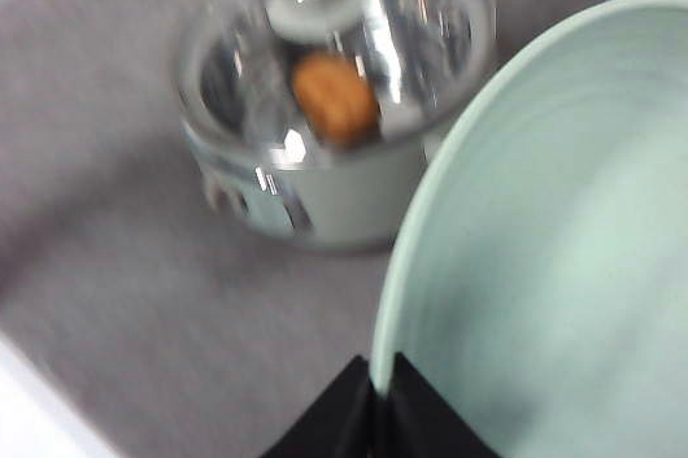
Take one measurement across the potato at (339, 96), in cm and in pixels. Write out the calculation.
Actual span ~ 5.5 cm
Edge pixels: (305, 115), (366, 83)
Apparent span = sqrt((366 - 305)**2 + (115 - 83)**2) = 69 px
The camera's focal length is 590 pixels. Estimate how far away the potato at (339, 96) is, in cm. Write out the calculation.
Depth = focal length * actual span / apparent span = 590 * 5.5 / 69 = 47.0 cm
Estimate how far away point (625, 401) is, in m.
0.172
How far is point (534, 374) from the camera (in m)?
0.163
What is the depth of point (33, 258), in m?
0.525
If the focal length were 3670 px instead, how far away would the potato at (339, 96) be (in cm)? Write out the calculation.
Depth = focal length * actual span / apparent span = 3670 * 5.5 / 69 = 292.5 cm
